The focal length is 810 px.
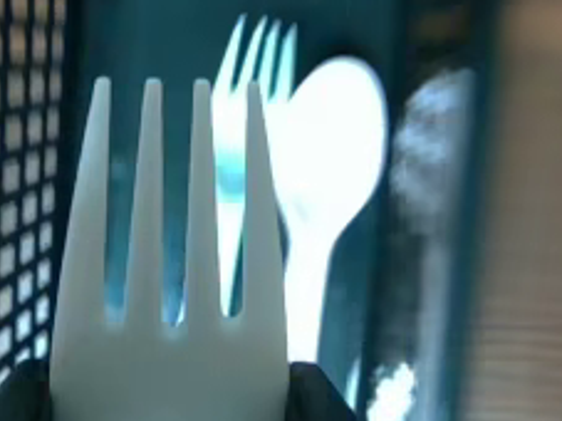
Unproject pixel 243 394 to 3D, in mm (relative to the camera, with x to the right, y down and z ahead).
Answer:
(-4, 20, 91)

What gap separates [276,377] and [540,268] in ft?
0.653

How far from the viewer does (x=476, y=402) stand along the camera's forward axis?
283 millimetres

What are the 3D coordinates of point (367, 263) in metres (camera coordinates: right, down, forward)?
(0.026, 0.016, 0.267)

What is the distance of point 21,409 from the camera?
84 millimetres

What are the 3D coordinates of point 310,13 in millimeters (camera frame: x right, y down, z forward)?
(9, -62, 253)

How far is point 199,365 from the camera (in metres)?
0.090

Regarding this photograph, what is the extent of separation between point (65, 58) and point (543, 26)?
0.149 meters

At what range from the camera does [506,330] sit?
277 millimetres

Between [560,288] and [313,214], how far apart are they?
82 millimetres

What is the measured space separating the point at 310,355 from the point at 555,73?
11.8 centimetres

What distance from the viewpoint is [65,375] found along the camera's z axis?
0.292 feet

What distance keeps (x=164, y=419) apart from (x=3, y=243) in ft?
0.464

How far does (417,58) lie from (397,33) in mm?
16

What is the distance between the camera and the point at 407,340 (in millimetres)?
269

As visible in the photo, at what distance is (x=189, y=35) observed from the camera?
0.840 feet

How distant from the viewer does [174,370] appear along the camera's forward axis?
0.296ft

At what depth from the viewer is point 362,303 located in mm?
269
